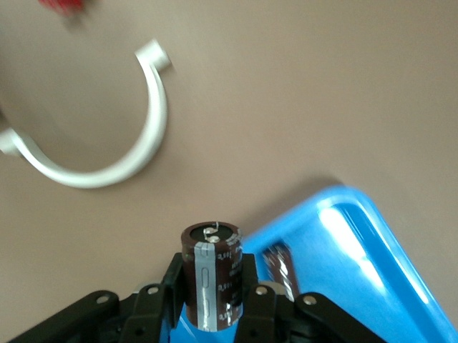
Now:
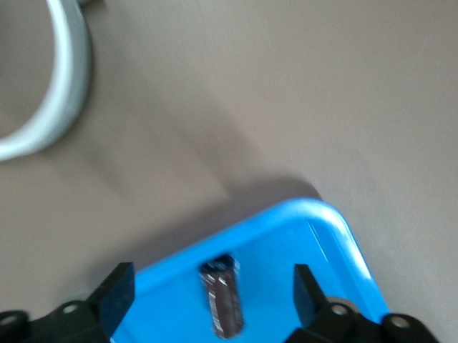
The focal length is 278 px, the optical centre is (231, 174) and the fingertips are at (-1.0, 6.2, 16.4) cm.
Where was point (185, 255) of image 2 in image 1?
[252, 241]
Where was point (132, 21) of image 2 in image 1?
[194, 78]
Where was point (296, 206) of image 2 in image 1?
[331, 194]
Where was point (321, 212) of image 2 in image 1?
[351, 196]
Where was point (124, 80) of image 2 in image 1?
[192, 119]
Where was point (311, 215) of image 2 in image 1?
[344, 200]
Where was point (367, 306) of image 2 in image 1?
[397, 265]
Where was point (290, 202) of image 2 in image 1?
[326, 191]
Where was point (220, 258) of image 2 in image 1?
[276, 243]
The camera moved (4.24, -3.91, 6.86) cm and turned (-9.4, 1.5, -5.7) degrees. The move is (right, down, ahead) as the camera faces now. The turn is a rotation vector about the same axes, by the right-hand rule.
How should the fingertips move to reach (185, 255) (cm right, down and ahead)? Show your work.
Match in image 1: (252, 241)
Lens distortion: small
Without the rotation = (252, 241) rotated by (9.4, -1.5, 5.7) degrees = (240, 196)
Parallax in y = 196 - 255 = -59 px
Pixels from centre = 196 - 174 = 22 px
Depth = (focal length * move down - pixels from centre * move ahead) / parallax = (278 * (-3.91) - 22 * 6.86) / (-59) = (-1086.98 - 150.92) / (-59) = -1237.9 / (-59) = 21.0 cm
Right of the camera = (x - centre x) * depth / focal length = (185 - 231) * 21.0 / 278 = -3.5 cm
Down from the camera = (y - centre y) * depth / focal length = (255 - 174) * 21.0 / 278 = 6.1 cm
From the fingertips = (right, down, depth) - fingertips = (-3.5, 6.1, 21.0) - (-1.0, 6.2, 16.4) = (-2.5, -0.1, 4.6) cm
Would the fingertips close on that exact spot? no
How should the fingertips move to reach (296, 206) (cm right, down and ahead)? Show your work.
Match in image 1: (331, 194)
Lens distortion: small
Without the rotation = (331, 194) rotated by (9.4, -1.5, 5.7) degrees = (323, 158)
Parallax in y = 158 - 206 = -48 px
Pixels from centre = 158 - 174 = -16 px
Depth = (focal length * move down - pixels from centre * move ahead) / parallax = (278 * (-3.91) - (-16) * 6.86) / (-48) = (-1086.98 - (-109.76)) / (-48) = -977.22 / (-48) = 20.4 cm
Right of the camera = (x - centre x) * depth / focal length = (296 - 231) * 20.4 / 278 = 4.8 cm
Down from the camera = (y - centre y) * depth / focal length = (206 - 174) * 20.4 / 278 = 2.3 cm
From the fingertips = (right, down, depth) - fingertips = (4.8, 2.3, 20.4) - (-1.0, 6.2, 16.4) = (5.8, -3.9, 4.0) cm
Would the fingertips close on that exact spot? no
